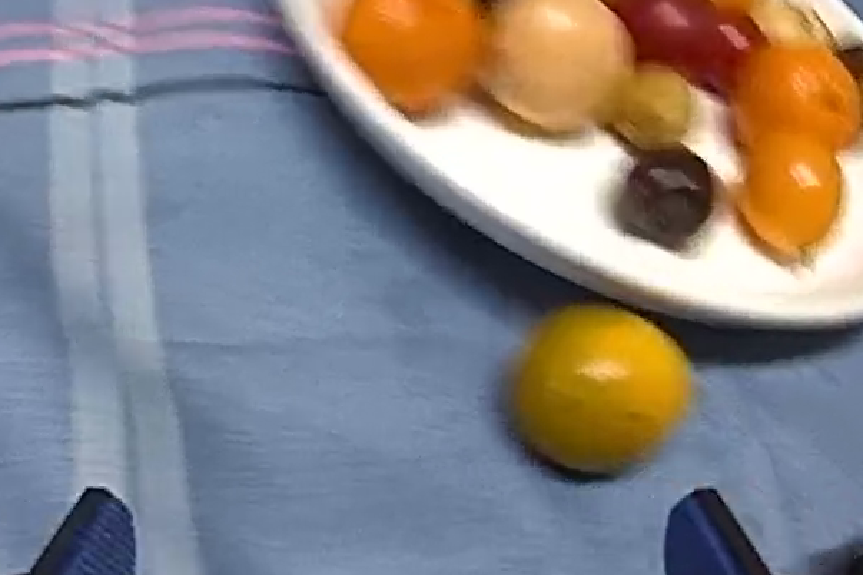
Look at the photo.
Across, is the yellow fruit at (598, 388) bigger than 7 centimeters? Nope.
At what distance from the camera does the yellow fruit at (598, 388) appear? The distance between the lens and the yellow fruit at (598, 388) is 18.4 centimeters.
